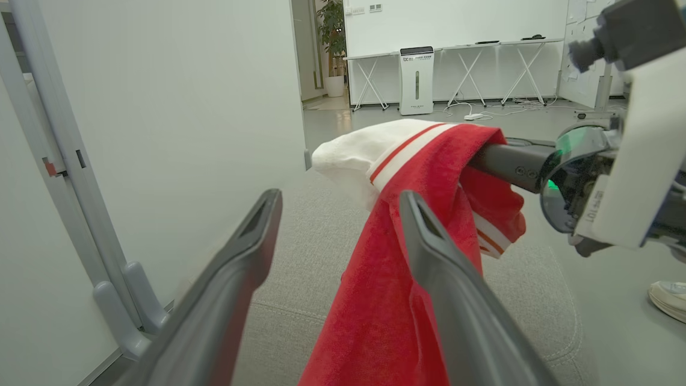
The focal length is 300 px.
Say how far the surface at column 485, row 97 is from the surface at column 412, row 55. A rough figure will do. Say it as you would aloud.
one hundred seven centimetres
How far is the surface at column 376, row 28 located from the surface at column 416, row 35? A rough figure will do. Say it as you would aloud.
forty-eight centimetres
Camera-to-surface at column 416, row 35 range? A rough figure will do. Say it as you would aloud.
three hundred thirty-nine centimetres
The surface at column 460, row 152 and the surface at column 138, row 143: distance? A rough figure will do. Say it as you would aloud.
seventy centimetres
